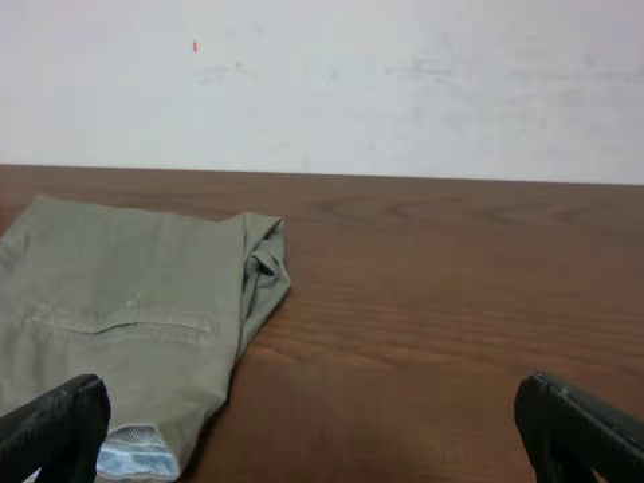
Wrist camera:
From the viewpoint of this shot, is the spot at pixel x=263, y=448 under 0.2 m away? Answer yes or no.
No

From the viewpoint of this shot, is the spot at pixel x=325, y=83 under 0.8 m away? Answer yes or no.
Yes

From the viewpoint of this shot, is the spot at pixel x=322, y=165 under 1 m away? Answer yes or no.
Yes

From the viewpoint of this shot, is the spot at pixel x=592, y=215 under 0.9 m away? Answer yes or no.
Yes

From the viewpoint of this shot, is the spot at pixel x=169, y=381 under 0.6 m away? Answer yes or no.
Yes

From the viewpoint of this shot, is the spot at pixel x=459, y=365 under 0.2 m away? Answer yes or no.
No

